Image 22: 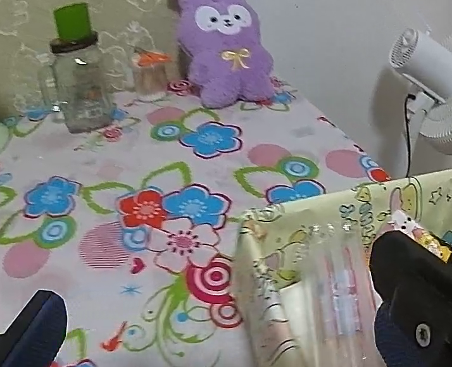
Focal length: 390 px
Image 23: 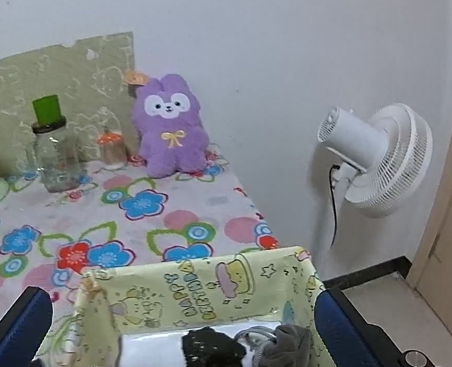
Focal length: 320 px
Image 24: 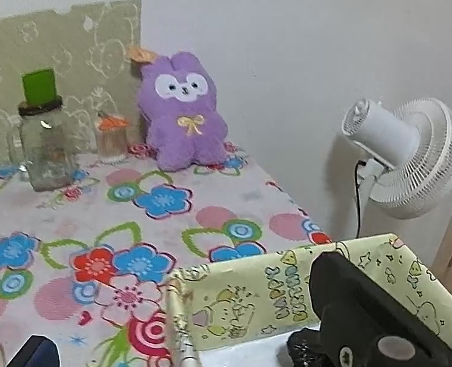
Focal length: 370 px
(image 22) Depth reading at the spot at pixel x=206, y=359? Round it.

Close to 26 cm.

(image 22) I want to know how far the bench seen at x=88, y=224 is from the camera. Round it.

Its depth is about 39 cm.

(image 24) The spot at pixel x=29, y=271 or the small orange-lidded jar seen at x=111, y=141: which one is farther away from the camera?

It would be the small orange-lidded jar seen at x=111, y=141.

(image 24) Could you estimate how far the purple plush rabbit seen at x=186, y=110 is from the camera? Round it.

Close to 60 cm.

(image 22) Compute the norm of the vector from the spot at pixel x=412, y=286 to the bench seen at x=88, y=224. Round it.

Around 36 cm.

